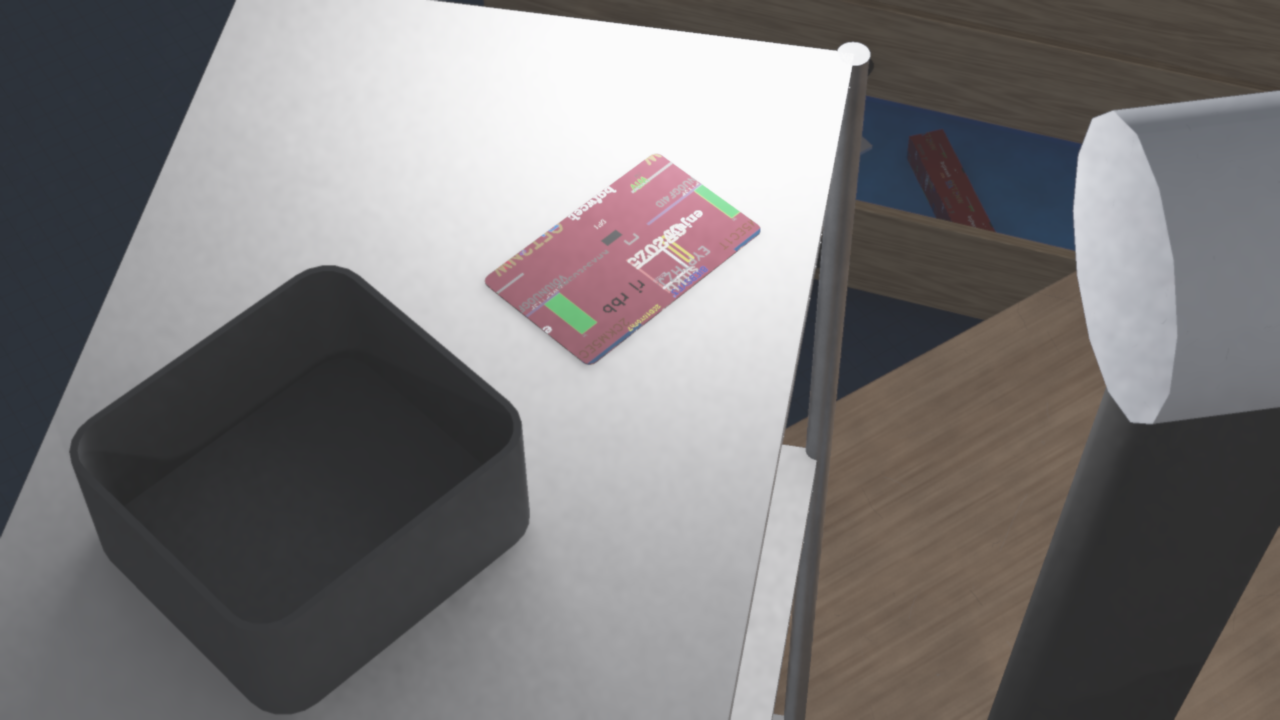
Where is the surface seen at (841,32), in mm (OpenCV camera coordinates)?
(209, -339, 2304)

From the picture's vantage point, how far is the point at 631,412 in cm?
73.4

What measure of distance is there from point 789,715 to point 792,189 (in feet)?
1.654

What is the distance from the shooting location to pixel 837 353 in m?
0.973

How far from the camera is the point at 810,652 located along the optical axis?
1177mm

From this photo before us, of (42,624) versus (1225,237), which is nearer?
(1225,237)

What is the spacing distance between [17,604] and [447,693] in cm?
13.9

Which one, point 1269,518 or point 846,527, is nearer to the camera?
point 1269,518

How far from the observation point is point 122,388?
743 millimetres

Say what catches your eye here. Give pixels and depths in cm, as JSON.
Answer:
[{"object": "tray", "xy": [305, 485], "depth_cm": 71.4}]

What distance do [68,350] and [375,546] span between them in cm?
190.4

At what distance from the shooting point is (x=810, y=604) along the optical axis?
113.5 cm

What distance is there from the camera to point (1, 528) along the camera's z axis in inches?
93.28

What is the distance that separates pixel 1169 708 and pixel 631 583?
0.898 feet

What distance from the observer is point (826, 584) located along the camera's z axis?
1305mm

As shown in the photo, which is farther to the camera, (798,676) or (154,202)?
(798,676)

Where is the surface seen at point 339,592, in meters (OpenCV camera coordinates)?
(-0.086, 0.067, 0.640)

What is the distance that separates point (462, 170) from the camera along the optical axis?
80.2 centimetres
